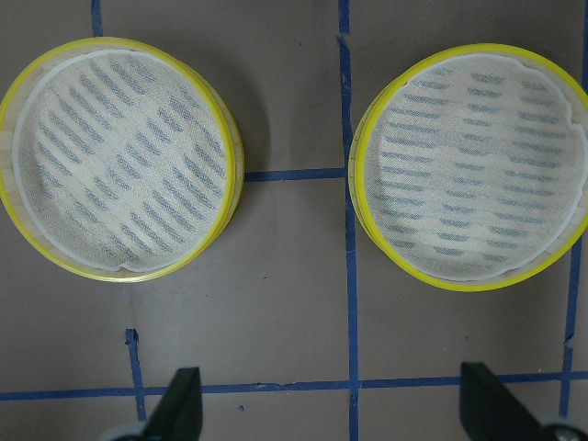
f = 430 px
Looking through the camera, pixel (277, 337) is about 47.4 cm away.
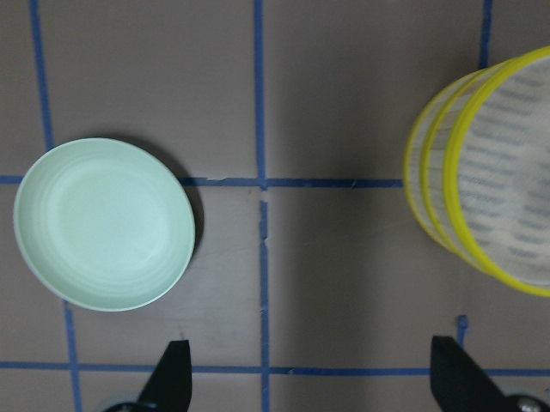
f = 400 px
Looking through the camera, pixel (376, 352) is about 49.8 cm away.
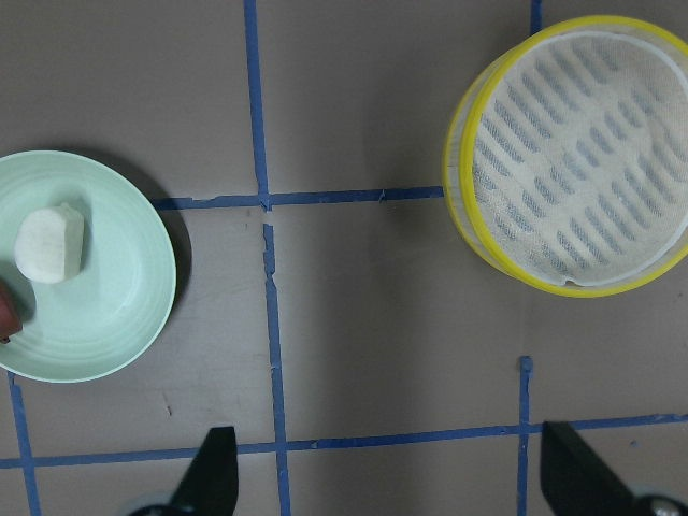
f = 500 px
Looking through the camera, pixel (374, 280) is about 46.6 cm away.
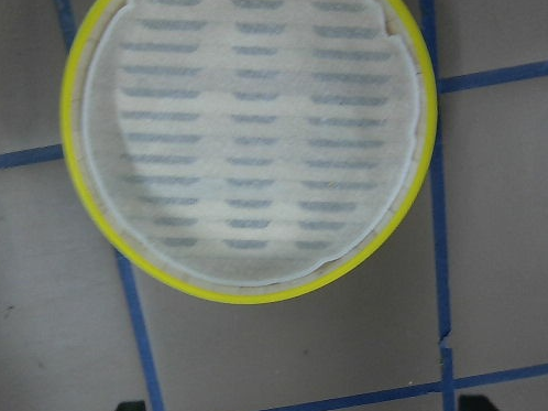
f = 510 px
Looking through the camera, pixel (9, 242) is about 37.4 cm away.
